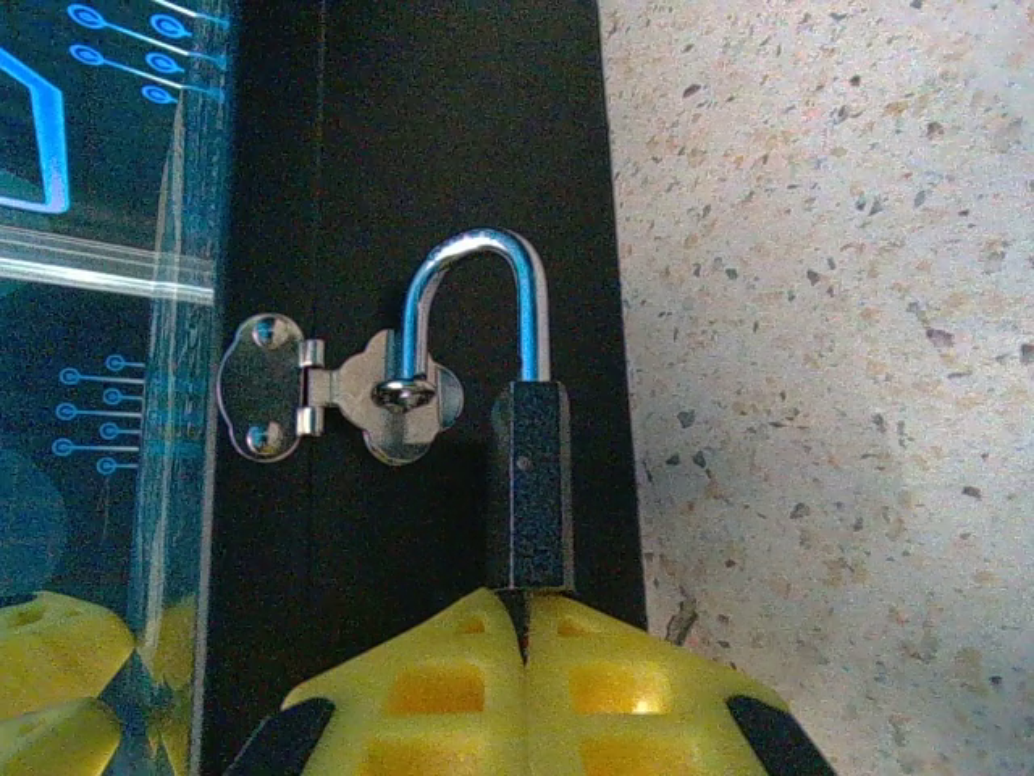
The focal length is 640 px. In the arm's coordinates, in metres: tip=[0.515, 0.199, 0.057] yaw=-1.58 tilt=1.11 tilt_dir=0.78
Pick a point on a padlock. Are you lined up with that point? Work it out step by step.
Padlock: at (529, 513)
Spot straight below the gripper: (720, 609)
Error right in the picture ≈ 0.008 m, ignoring height (the point only appears left of the landing spot because of the viewpoint)
Error up in the picture ≈ 0.016 m
Picture right, in the arm's axes = (cos(yaw), sin(yaw)) = (cos(-1.58), sin(-1.58)) = (-0.009, -1.000)
Picture up, in the arm's axes = (-sin(yaw), cos(yaw)) = (1.000, -0.009)
Move = error right × picture right + error up × picture up = 0.008 × (-0.009, -1.000) + 0.016 × (1.000, -0.009) = (0.016, -0.008) m
New position = tip + move = (0.515, 0.199) + (0.016, -0.008) = (0.531, 0.191) m
Distance to move = √(0.016² + (-0.008)²) = 0.018 m
Lined up (within 0.02 m)? 0.018 < 0.02, so yes
